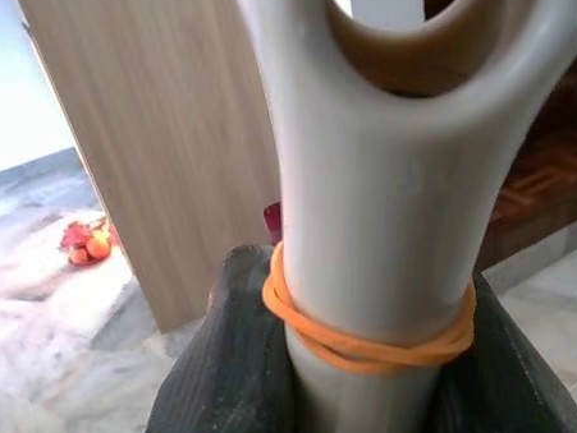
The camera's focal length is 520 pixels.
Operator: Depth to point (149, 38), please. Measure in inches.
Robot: Roughly 40.8 inches from the viewpoint.
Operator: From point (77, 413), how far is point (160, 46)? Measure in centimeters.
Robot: I get 80.2 centimeters.
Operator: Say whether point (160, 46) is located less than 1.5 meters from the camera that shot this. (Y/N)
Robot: Y
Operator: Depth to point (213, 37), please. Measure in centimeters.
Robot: 108.5 centimeters.
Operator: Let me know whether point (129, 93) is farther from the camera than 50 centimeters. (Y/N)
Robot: Y
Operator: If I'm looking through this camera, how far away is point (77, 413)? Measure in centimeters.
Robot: I'd say 114.1 centimeters.
